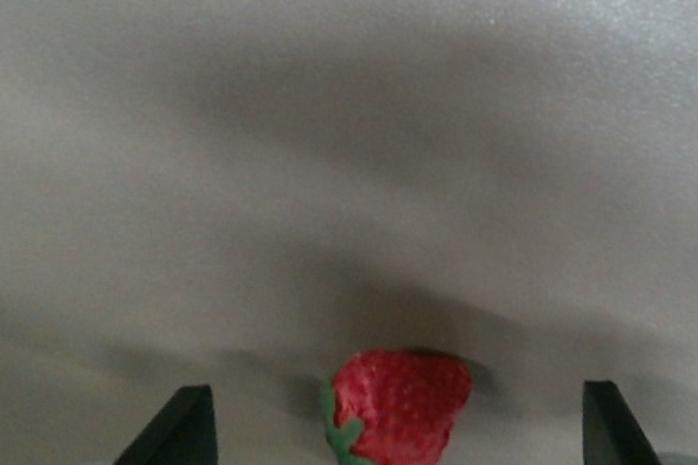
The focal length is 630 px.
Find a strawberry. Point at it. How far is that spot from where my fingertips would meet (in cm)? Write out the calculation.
Where the fingertips would meet: at (400, 394), depth ≈ 16.4 cm
Strawberry: at (392, 405), depth ≈ 14.0 cm
Forward = object depth - fingertip depth = 14.0 - 16.4 = -2.4 cm
Right of the fingertips ≈ 0.0 cm
Down from the fingertips ≈ -0.6 cm
Total distance = √(forward² + right² + down²) = √((-2.4)² + 0.0² + (-0.6)²) = 2.5 cm
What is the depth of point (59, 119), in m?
0.148
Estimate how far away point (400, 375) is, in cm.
14.4
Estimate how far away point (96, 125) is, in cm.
14.8
